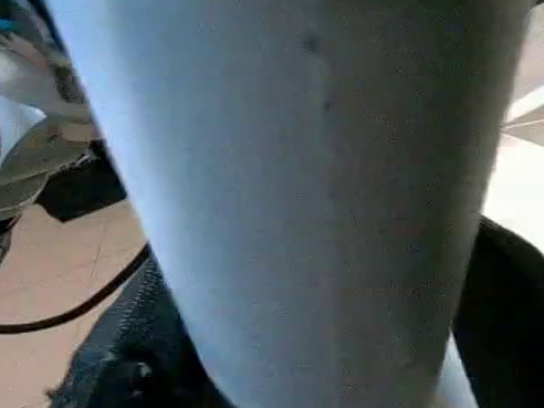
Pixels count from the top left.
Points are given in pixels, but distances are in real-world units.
Any idea how far point (260, 121) is from point (313, 77)? Tell me briefly.
About 7 mm.

Which is at less depth: point (313, 317) or point (342, 6)? Answer in a sentence.
Point (342, 6) is nearer.

Tell me the distance from the viewpoint to point (313, 77). Answer in a sentence.
The camera is 40 mm from point (313, 77).

What depth does the camera see point (260, 121) at? Tell me briefly.
Depth: 43 mm.

